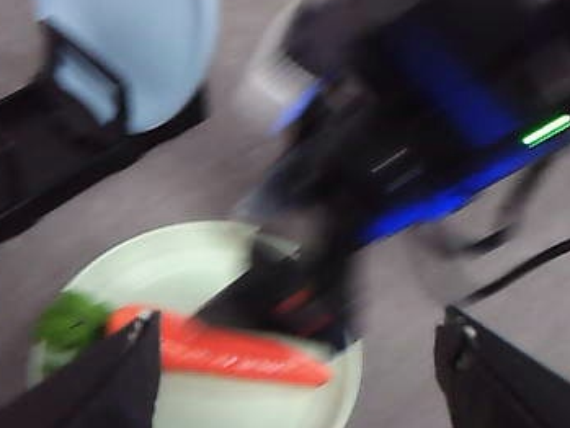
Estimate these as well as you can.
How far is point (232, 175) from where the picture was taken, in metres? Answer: 0.595 m
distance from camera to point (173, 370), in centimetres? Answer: 48.2 cm
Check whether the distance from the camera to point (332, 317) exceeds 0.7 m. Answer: No
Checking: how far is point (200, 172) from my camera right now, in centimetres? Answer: 59.7 cm
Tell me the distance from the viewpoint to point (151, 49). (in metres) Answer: 0.570 m
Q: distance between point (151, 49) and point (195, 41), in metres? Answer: 0.054 m
